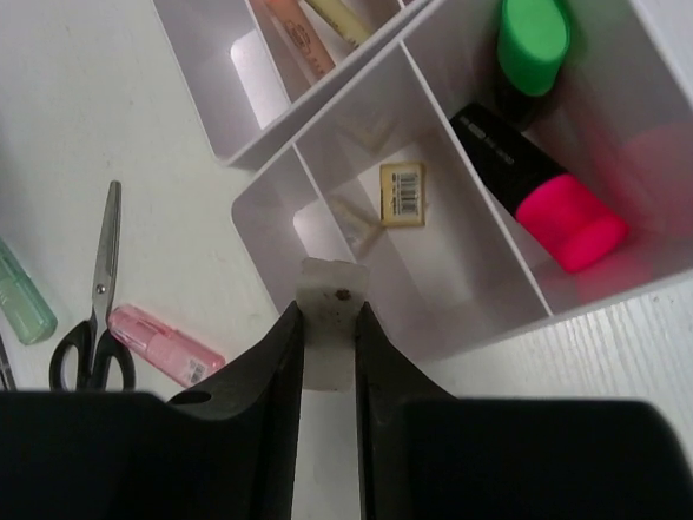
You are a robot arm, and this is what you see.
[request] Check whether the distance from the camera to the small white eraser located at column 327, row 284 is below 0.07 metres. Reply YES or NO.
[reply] NO
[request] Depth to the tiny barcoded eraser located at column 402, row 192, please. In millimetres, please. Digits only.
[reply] 238
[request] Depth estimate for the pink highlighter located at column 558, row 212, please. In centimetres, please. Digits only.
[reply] 17.2
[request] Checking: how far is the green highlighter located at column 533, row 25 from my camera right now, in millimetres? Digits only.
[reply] 133
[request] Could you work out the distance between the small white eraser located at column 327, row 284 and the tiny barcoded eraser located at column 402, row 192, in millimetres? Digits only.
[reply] 123
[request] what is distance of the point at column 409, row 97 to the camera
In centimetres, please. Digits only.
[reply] 18.0
